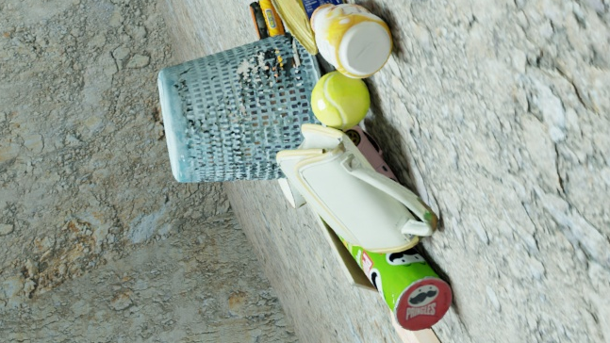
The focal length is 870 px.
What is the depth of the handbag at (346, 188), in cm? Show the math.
Edges: (301, 126), (430, 236)
Physical span: about 18.6 cm
Span in the image = sqrt((430 - 301)^2 + (236 - 126)^2) = 170 px
Depth = focal length * physical span / span in the image = 870 * 18.6 / 170 = 95.2 cm
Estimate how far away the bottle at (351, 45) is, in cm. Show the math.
Edges: (315, 40), (392, 40)
Physical span: about 7.5 cm
Span in the image = 392 - 315 = 77 px
Depth = focal length * physical span / span in the image = 870 * 7.5 / 77 = 84.7 cm
